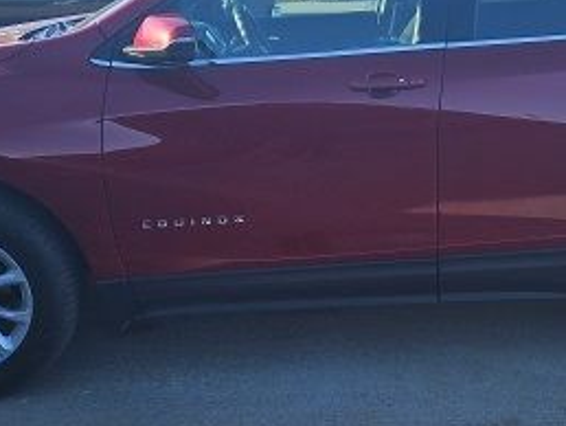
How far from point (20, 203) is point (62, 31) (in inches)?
26.8

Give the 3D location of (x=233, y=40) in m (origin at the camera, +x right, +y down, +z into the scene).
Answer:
(-0.18, -0.63, 3.75)

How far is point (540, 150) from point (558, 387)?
2.90 ft

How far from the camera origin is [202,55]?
368 cm

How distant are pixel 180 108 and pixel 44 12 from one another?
6.23 meters

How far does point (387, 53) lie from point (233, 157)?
2.17 feet

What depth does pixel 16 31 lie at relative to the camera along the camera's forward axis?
14.3ft

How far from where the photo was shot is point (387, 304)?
3.83 meters

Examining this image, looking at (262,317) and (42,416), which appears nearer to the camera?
(42,416)

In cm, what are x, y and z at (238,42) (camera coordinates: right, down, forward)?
(-16, -62, 375)

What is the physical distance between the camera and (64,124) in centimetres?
366

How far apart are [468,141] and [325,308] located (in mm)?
818

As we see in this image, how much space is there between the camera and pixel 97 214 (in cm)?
373

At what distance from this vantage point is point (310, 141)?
11.9 ft

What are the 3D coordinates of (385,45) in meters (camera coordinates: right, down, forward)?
(0.37, -0.61, 3.69)

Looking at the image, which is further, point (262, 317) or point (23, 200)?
point (262, 317)

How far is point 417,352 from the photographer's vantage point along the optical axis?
4127 millimetres

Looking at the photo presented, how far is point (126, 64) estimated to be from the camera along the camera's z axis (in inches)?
145

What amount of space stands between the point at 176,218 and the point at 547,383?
4.91ft

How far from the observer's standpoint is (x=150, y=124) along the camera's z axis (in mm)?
3646

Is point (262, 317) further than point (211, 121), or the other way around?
point (262, 317)
